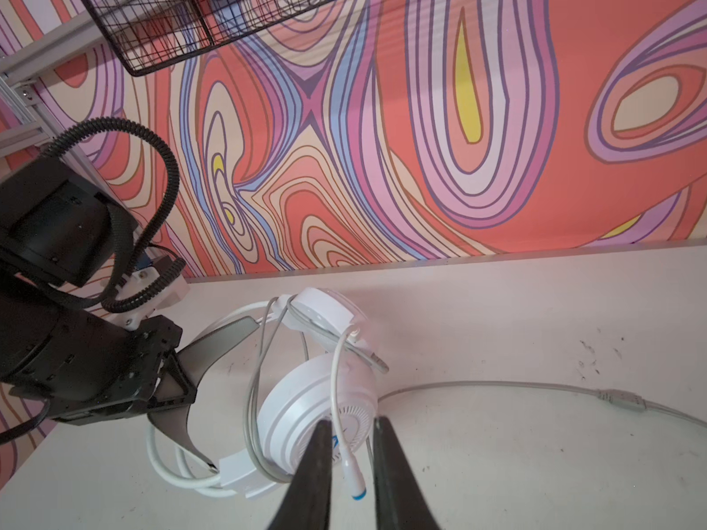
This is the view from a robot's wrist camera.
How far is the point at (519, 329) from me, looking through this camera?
About 391mm
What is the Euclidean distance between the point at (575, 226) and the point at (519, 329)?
About 203mm
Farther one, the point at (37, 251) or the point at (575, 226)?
The point at (575, 226)
